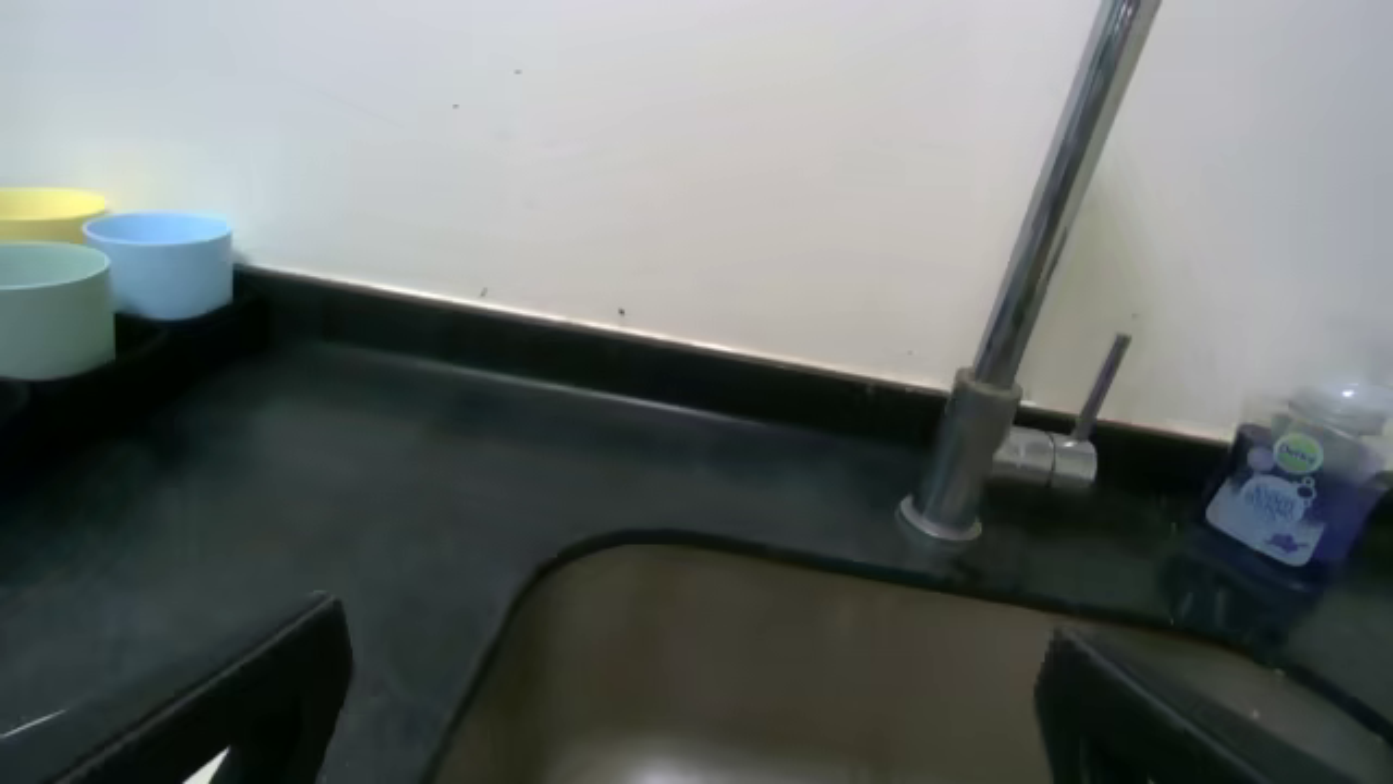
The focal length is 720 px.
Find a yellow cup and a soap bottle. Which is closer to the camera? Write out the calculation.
Yellow cup: pixel (46, 214), depth ≈ 45.8 cm
Soap bottle: pixel (1298, 482), depth ≈ 38.9 cm
Compare the depths: 38.9 < 45.8
Closer: soap bottle
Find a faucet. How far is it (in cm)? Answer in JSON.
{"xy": [980, 449], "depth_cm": 38.5}
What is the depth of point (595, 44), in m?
0.420
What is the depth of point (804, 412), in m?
0.487
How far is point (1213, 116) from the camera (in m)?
0.407
